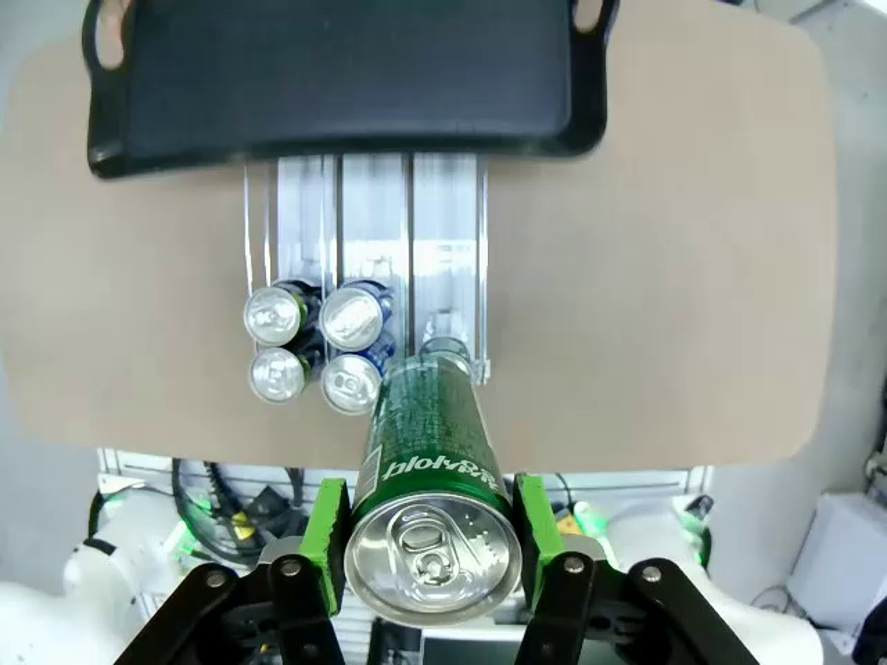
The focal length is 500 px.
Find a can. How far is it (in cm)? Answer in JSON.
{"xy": [355, 312], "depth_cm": 39.7}
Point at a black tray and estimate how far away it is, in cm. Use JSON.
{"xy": [219, 79], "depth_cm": 32.9}
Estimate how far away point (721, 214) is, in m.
0.514
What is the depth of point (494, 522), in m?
0.116
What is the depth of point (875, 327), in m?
1.466
